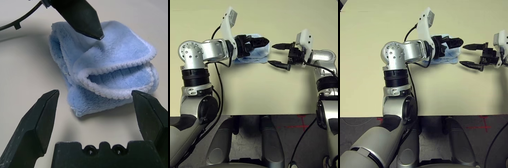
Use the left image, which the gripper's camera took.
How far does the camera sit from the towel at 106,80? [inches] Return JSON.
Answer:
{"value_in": 6.3}
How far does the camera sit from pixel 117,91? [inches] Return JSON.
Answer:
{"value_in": 6.0}
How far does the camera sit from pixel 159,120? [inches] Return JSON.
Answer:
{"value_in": 3.1}
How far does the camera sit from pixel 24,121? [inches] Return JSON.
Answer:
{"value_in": 3.3}
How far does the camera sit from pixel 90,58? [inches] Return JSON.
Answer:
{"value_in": 6.2}
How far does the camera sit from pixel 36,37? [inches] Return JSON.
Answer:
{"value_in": 10.0}
